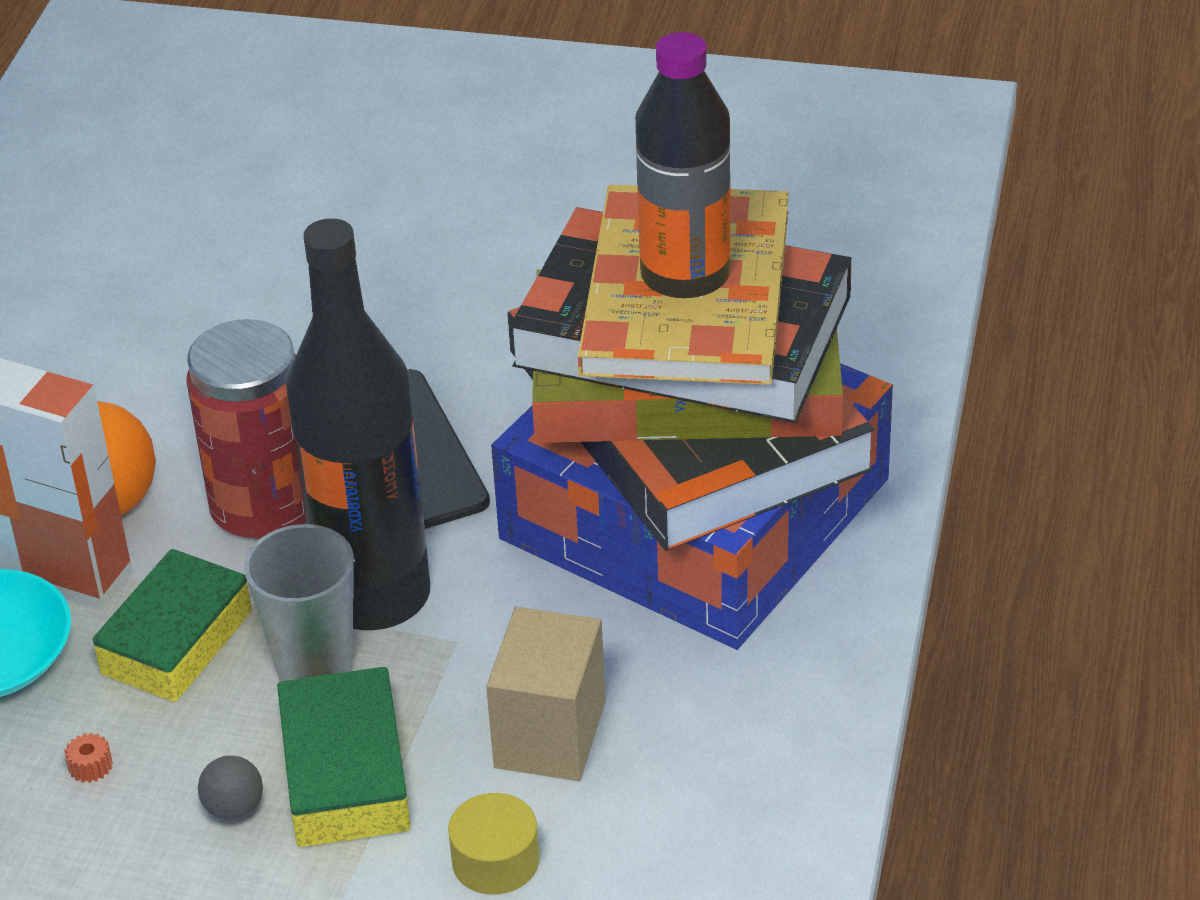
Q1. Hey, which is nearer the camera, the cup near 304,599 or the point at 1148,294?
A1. The cup near 304,599.

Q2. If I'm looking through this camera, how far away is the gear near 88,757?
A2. 176 centimeters.

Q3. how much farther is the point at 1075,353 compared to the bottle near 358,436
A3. 123 centimeters.

